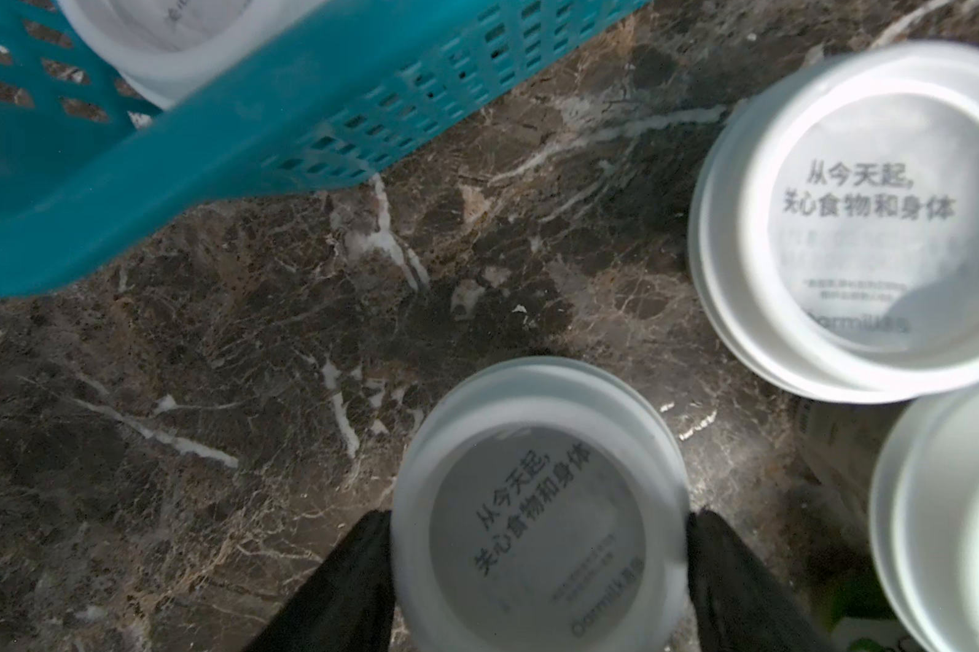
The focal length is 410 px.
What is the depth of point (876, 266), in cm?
9.1
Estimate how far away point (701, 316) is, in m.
0.159
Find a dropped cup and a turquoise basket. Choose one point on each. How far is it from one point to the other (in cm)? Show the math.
Dropped cup: pixel (897, 207), depth ≈ 9.1 cm
Turquoise basket: pixel (464, 13), depth ≈ 6.3 cm
Offset in the image plane ≈ 9.3 cm
Depth offset = 9.1 - 6.3 = 2.8 cm
Total distance = √(offset in the image plane² + depth offset²) = √(9.3² + 2.8²) = 9.7 cm
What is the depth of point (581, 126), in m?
0.163
